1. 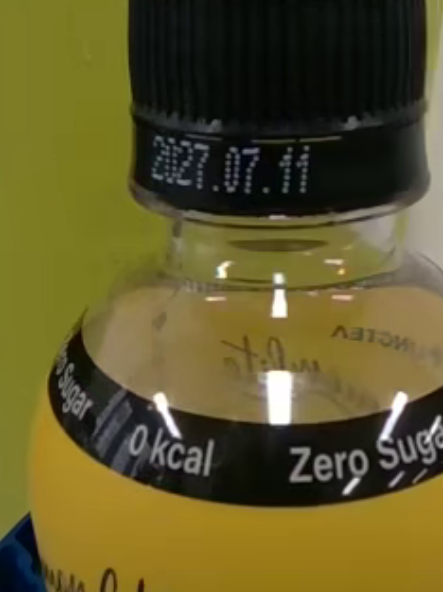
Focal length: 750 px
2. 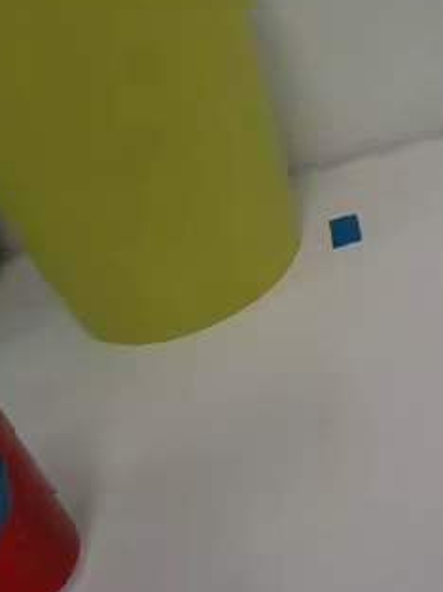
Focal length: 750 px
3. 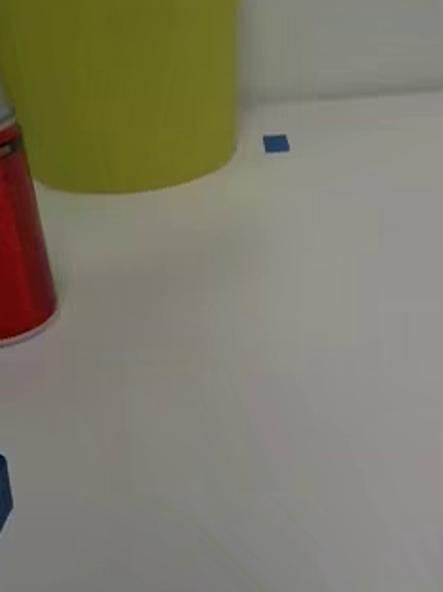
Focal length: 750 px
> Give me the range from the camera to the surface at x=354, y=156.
0.540 m.
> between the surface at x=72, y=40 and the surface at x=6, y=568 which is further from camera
The surface at x=72, y=40.
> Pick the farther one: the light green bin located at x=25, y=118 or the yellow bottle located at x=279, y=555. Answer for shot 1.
The light green bin.
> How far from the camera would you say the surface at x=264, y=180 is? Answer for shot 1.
0.114 m.
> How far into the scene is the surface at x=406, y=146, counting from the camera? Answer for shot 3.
0.548 m.
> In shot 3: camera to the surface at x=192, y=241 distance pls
0.443 m.
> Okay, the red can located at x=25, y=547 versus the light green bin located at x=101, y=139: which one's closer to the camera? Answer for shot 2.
The red can.
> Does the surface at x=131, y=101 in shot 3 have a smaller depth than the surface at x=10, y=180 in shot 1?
Nope.
